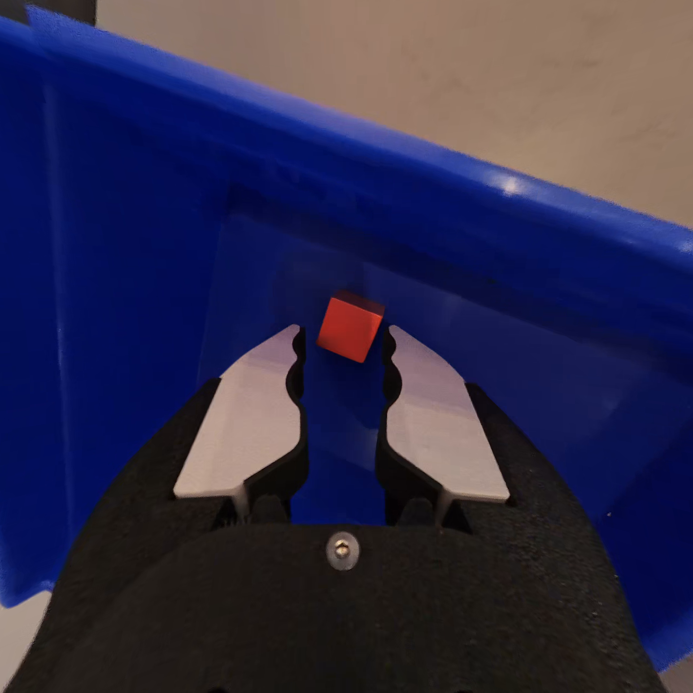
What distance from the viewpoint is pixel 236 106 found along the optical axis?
49 millimetres

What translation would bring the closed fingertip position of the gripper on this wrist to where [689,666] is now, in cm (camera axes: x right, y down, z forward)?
(22.4, 21.7, 4.5)

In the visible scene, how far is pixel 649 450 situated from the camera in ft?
0.49

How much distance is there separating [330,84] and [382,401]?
0.16m

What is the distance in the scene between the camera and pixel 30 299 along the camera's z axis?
0.09m

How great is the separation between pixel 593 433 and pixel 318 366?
0.501ft

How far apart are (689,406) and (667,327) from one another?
8.3 centimetres

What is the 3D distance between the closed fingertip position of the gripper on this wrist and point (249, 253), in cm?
7.0

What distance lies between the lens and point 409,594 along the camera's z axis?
4.4 cm

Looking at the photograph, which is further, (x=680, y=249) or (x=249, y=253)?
(x=249, y=253)

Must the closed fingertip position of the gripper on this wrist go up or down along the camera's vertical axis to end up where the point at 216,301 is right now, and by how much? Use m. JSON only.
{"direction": "up", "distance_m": 0.019}

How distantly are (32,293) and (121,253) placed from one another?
0.101ft

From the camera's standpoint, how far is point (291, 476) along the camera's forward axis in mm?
72

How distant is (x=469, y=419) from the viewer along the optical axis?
0.08 meters

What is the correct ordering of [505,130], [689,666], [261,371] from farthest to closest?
[689,666] → [505,130] → [261,371]

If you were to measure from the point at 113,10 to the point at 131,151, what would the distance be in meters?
0.10

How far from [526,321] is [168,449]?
0.507 ft

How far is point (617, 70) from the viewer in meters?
0.11

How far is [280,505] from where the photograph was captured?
0.194ft

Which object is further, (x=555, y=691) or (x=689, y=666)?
(x=689, y=666)

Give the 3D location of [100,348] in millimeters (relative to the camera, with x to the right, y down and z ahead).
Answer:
(-101, 1, 120)

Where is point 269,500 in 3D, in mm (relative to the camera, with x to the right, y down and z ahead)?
(-16, 31, 59)

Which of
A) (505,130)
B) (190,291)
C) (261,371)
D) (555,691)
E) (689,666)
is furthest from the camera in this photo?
(689,666)

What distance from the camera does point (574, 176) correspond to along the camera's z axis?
123mm

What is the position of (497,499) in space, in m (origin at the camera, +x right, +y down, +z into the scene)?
(0.032, 0.033, 0.062)

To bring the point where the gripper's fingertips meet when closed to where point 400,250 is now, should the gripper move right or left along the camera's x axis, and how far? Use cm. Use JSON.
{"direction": "right", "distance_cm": 2.7}

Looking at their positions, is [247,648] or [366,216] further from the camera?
[366,216]
